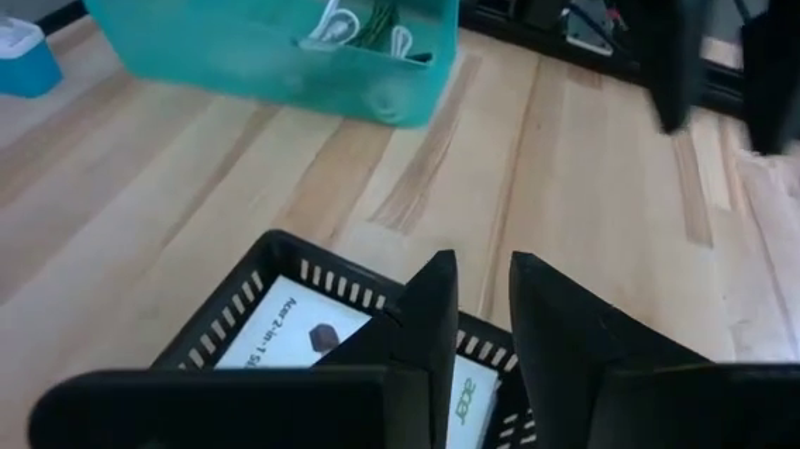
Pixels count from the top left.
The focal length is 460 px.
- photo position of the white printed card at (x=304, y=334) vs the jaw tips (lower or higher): lower
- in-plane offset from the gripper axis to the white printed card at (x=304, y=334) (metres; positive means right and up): -0.08, -0.08
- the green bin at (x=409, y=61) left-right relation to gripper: left
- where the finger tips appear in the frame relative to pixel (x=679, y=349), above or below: above
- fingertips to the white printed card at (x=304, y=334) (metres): 0.13
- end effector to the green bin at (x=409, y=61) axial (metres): 0.24
